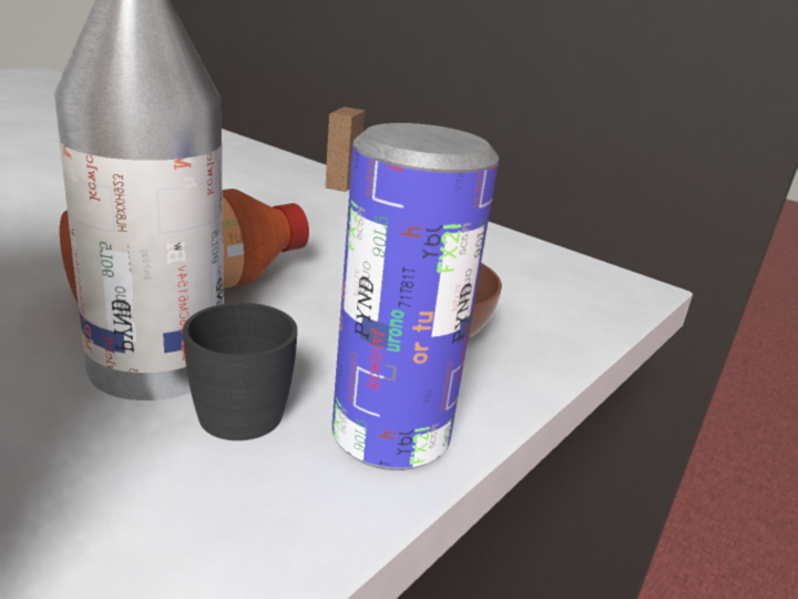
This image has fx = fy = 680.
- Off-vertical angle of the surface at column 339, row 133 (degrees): 0
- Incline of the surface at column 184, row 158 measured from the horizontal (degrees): 89
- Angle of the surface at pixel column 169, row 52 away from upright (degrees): 27
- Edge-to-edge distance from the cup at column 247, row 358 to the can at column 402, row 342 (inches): 0.7
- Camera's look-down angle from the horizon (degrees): 26
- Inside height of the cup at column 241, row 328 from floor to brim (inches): 1.5
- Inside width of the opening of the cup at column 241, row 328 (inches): 1.7
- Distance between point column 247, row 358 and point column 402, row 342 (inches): 2.5
